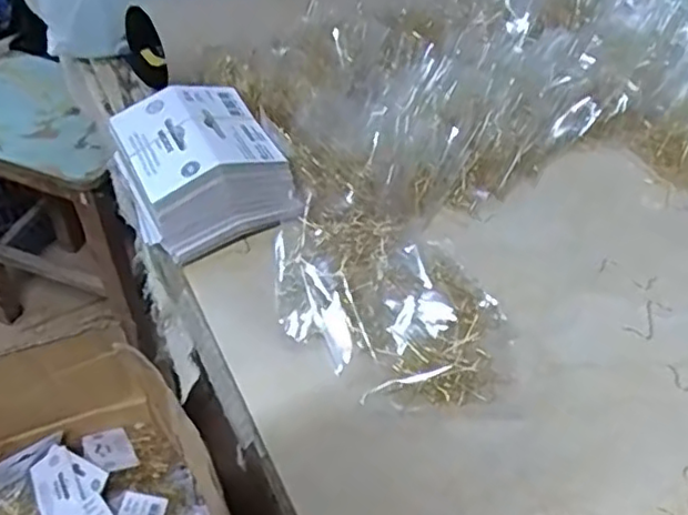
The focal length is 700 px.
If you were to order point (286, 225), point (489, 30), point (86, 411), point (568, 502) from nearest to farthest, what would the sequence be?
point (568, 502)
point (286, 225)
point (489, 30)
point (86, 411)

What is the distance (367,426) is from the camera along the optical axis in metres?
0.405

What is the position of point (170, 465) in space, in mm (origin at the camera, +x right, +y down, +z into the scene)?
(-214, 257, 858)

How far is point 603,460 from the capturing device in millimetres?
396

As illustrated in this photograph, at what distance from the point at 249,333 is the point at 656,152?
1.224 ft

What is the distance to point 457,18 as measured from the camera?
625 millimetres

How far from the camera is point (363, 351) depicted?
432mm

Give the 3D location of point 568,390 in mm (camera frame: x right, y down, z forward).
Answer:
(138, 82, 428)

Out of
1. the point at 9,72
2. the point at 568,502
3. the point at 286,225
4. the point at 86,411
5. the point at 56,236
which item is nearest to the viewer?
the point at 568,502

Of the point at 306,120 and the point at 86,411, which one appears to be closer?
the point at 306,120

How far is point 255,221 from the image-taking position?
484 mm

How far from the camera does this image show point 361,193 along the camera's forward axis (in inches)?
18.84

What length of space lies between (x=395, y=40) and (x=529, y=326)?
11.05 inches

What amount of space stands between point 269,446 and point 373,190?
0.186m

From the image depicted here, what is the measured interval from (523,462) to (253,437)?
15.5 centimetres

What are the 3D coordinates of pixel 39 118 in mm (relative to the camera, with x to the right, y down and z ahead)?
(-447, -205, 1022)

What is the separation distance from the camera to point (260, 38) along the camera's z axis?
1.880ft

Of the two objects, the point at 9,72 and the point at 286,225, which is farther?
the point at 9,72

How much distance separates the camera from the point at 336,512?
0.370 m

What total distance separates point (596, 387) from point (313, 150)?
246 millimetres

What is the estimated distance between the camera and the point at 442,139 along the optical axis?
1.691 feet

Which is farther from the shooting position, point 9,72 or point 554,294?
point 9,72

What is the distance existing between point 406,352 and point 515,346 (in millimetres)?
72
